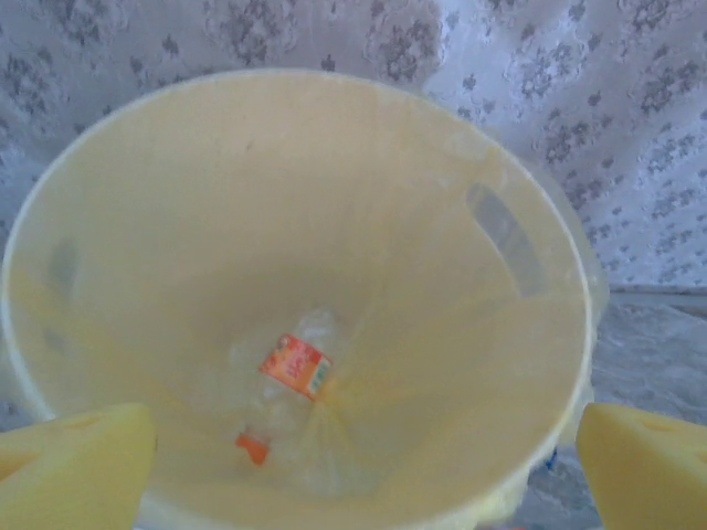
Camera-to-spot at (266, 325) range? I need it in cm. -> The spot at (266, 325) sits about 41.7 centimetres away.
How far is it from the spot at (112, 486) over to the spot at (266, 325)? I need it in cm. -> 34.0 centimetres
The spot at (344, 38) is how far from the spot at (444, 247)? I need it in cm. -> Roughly 17.2 centimetres in a straight line.
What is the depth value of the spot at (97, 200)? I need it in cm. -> 22.3 centimetres or so.
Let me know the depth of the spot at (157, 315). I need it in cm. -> Maybe 29.8 centimetres.
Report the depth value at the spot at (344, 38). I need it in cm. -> Its depth is about 31.8 centimetres.
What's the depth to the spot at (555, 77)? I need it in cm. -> Somewhere near 35.4 centimetres.
